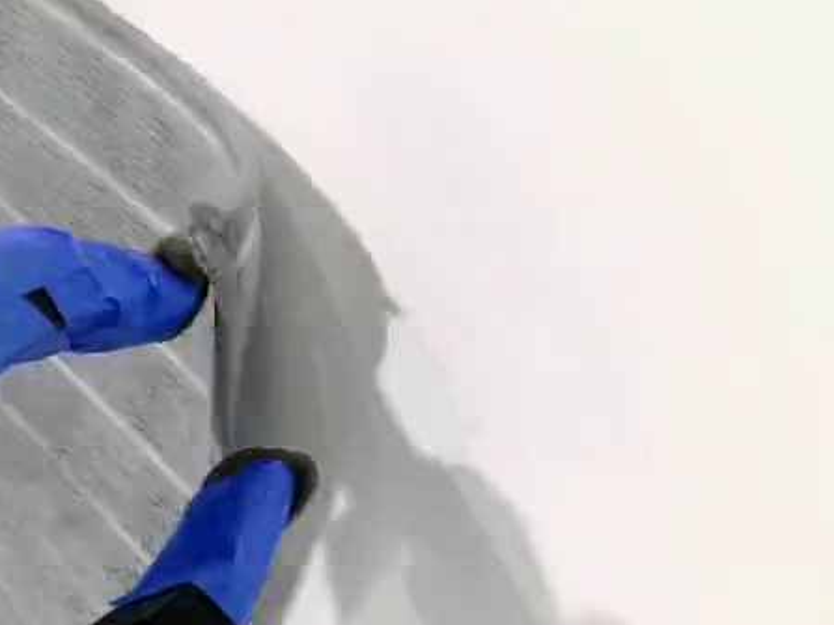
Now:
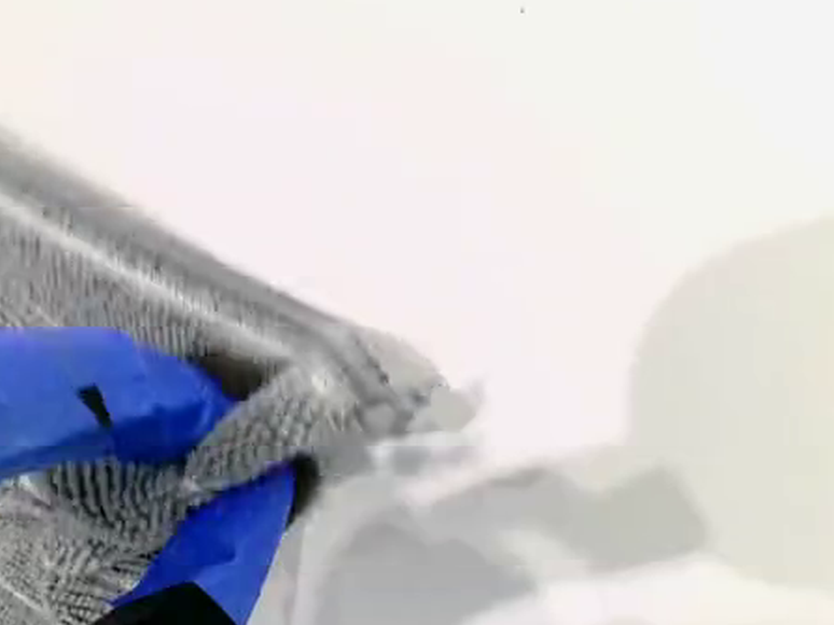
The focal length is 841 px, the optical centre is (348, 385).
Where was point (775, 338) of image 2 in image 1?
out of view
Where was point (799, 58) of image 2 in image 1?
out of view
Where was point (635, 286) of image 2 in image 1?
out of view
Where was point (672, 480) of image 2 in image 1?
out of view
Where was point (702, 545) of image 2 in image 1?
out of view
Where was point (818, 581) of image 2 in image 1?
out of view
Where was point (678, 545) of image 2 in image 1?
out of view
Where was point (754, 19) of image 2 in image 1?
out of view
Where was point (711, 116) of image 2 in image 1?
out of view
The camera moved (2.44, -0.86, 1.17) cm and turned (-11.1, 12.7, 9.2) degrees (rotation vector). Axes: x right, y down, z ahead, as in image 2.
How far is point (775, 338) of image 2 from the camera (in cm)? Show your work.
Match in image 1: out of view, so can't triangulate
Depth ≈ 11.4 cm
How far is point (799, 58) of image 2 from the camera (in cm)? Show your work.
Match in image 1: out of view, so can't triangulate
Depth ≈ 10.2 cm
